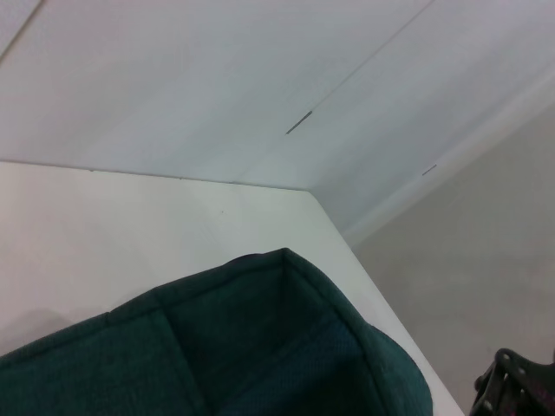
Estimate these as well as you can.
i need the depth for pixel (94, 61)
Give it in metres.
0.377 metres from the camera.

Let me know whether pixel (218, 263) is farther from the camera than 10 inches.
Yes

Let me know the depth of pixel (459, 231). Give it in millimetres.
1507 millimetres from the camera.

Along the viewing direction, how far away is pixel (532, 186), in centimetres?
Around 143.4 centimetres.

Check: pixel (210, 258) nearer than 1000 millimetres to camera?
Yes

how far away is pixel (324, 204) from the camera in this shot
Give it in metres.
About 1.028 metres from the camera.

